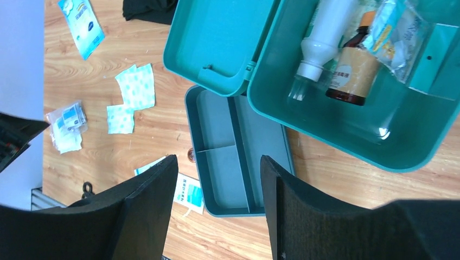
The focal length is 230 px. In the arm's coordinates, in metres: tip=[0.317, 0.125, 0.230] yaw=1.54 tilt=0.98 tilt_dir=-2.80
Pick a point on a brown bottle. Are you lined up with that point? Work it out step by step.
Brown bottle: at (358, 65)
Going straight down, the gripper lands at: (290, 144)
Offset right in the picture ≈ 0.081 m
Offset up in the picture ≈ 0.090 m
Picture right, in the arm's axes = (cos(yaw), sin(yaw)) = (cos(1.54), sin(1.54)) = (0.031, 1.000)
Picture up, in the arm's axes = (-sin(yaw), cos(yaw)) = (-1.000, 0.031)
Move = offset right · picture right + offset up · picture up = 0.081 · (0.031, 1.000) + 0.090 · (-1.000, 0.031) = (-0.087, 0.084) m
Target = tip + move = (0.317, 0.125) + (-0.087, 0.084) = (0.230, 0.209) m
Distance to move = √((-0.087)² + 0.084²) = 0.121 m
Lined up (within 0.02 m)? 0.121 ≥ 0.02, so no
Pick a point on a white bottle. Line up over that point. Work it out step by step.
White bottle: at (336, 10)
Going straight down, the gripper lands at: (290, 144)
Offset right in the picture ≈ 0.059 m
Offset up in the picture ≈ 0.153 m
Picture right, in the arm's axes = (cos(yaw), sin(yaw)) = (cos(1.54), sin(1.54)) = (0.031, 1.000)
Picture up, in the arm's axes = (-sin(yaw), cos(yaw)) = (-1.000, 0.031)
Move = offset right · picture right + offset up · picture up = 0.059 · (0.031, 1.000) + 0.153 · (-1.000, 0.031) = (-0.151, 0.064) m
Target = tip + move = (0.317, 0.125) + (-0.151, 0.064) = (0.166, 0.189) m
Distance to move = √((-0.151)² + 0.064²) = 0.164 m
Lined up already (within 0.02 m)? 0.164 ≥ 0.02, so no
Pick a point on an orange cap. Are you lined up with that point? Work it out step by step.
Orange cap: at (368, 16)
Going straight down, the gripper lands at: (290, 144)
Offset right in the picture ≈ 0.091 m
Offset up in the picture ≈ 0.144 m
Picture right, in the arm's axes = (cos(yaw), sin(yaw)) = (cos(1.54), sin(1.54)) = (0.031, 1.000)
Picture up, in the arm's axes = (-sin(yaw), cos(yaw)) = (-1.000, 0.031)
Move = offset right · picture right + offset up · picture up = 0.091 · (0.031, 1.000) + 0.144 · (-1.000, 0.031) = (-0.141, 0.095) m
Target = tip + move = (0.317, 0.125) + (-0.141, 0.095) = (0.176, 0.220) m
Distance to move = √((-0.141)² + 0.095²) = 0.170 m
Lined up (within 0.02 m)? 0.170 ≥ 0.02, so no
